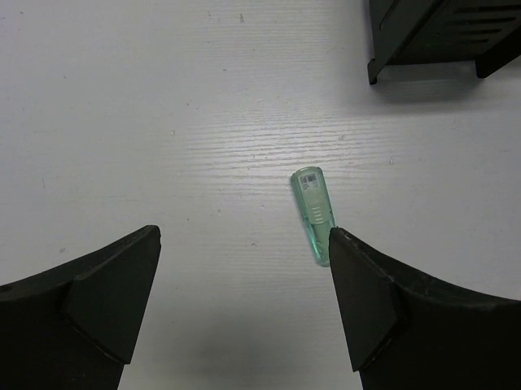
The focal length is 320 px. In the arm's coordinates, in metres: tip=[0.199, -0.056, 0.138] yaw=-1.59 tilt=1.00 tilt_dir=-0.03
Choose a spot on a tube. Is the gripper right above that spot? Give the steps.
Tube: at (313, 213)
Spot straight below the gripper: (246, 235)
Error right in the picture: about 0.057 m
Error up in the picture: about 0.018 m
Picture right, in the arm's axes = (cos(yaw), sin(yaw)) = (cos(-1.59), sin(-1.59)) = (-0.019, -1.000)
Picture up, in the arm's axes = (-sin(yaw), cos(yaw)) = (1.000, -0.019)
Move = error right * picture right + error up * picture up = 0.057 * (-0.019, -1.000) + 0.018 * (1.000, -0.019) = (0.017, -0.057) m
New position = tip + move = (0.199, -0.056) + (0.017, -0.057) = (0.216, -0.113) m
Distance to move = sqrt(0.017^2 + (-0.057)^2) = 0.059 m
Lined up (within 0.02 m)? 0.059 >= 0.02, so no
